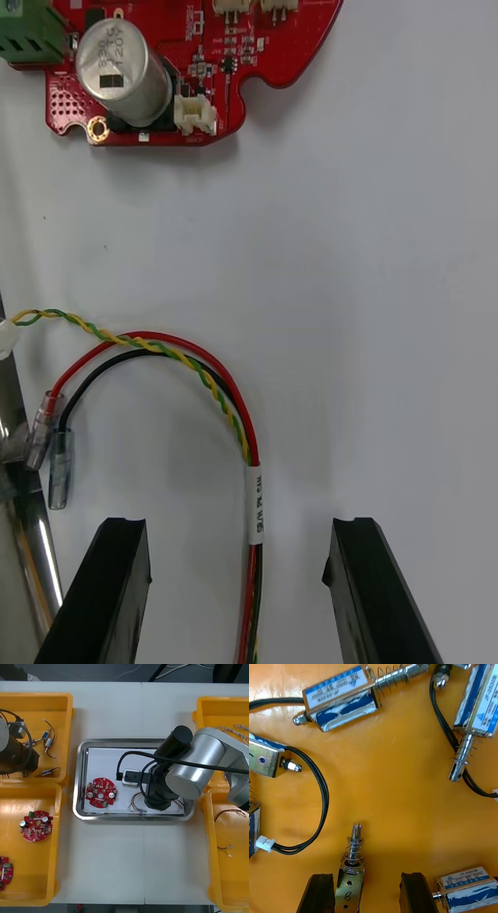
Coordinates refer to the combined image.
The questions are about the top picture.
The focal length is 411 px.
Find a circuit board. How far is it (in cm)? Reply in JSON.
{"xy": [154, 62], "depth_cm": 8.5}
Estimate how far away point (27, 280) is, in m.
0.112
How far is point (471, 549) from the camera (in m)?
0.122
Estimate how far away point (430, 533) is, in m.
0.121
